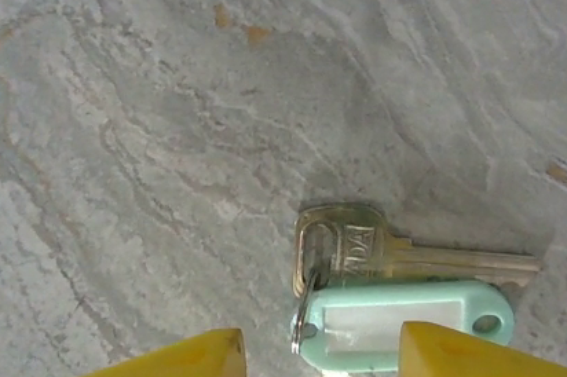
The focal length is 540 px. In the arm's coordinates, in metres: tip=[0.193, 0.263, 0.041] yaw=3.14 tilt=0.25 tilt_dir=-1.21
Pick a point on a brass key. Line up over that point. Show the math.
Brass key: pixel (344, 240)
Where the gripper would land: (331, 287)
Offset right in the image: about 0.002 m
Offset up in the image: about 0.010 m
Image right, in the arm's axes = (cos(yaw), sin(yaw)) = (cos(3.14), sin(3.14)) = (-1.000, 0.002)
Image up, in the arm's axes = (-sin(yaw), cos(yaw)) = (-0.002, -1.000)
Move = offset right * image right + offset up * image up = 0.002 * (-1.000, 0.002) + 0.010 * (-0.002, -1.000) = (-0.002, -0.010) m
New position = tip + move = (0.193, 0.263) + (-0.002, -0.010) = (0.191, 0.253) m
Distance to move = sqrt((-0.002)^2 + (-0.010)^2) = 0.010 m
Already lined up (within 0.02 m)? 0.010 < 0.02, so yes
